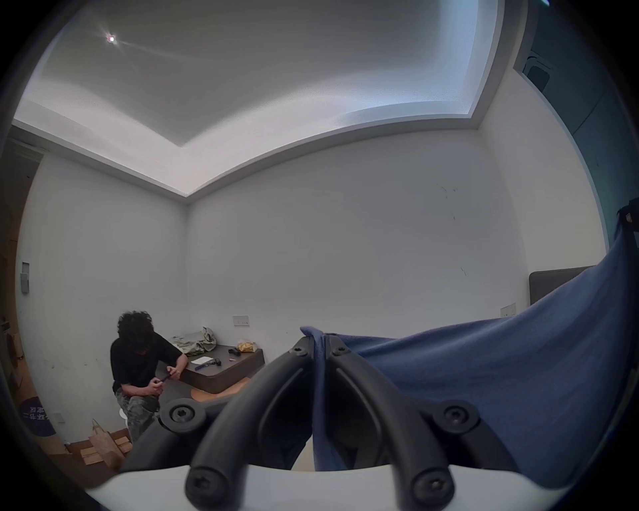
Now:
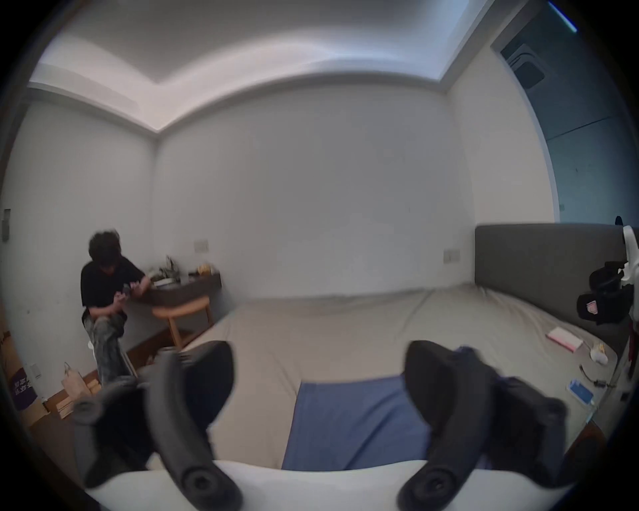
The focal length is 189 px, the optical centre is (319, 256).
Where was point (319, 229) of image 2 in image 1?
[372, 308]
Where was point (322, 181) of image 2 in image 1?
[371, 253]
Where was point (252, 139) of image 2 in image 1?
[288, 208]
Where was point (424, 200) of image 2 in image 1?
[479, 259]
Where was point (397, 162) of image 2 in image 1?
[447, 221]
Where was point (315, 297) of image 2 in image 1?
hidden
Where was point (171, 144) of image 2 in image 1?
[202, 209]
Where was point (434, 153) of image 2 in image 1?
[482, 203]
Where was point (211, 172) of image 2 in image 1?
[246, 243]
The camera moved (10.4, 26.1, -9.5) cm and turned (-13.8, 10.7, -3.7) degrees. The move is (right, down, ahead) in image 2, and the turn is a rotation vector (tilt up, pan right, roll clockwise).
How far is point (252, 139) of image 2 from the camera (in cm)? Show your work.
Match in image 1: (288, 208)
Lens distortion: too large to triangulate
Depth by eye ~ 138.5 cm
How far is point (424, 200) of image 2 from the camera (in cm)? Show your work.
Match in image 1: (479, 259)
Lens distortion: too large to triangulate
Depth by eye ~ 131.7 cm
